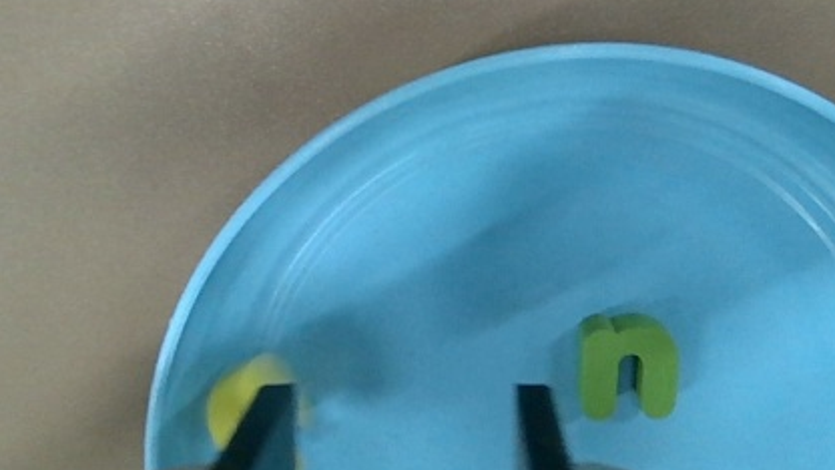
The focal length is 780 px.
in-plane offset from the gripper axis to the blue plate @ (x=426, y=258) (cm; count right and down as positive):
[0.4, -3.1]
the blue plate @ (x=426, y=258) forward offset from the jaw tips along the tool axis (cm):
2.1
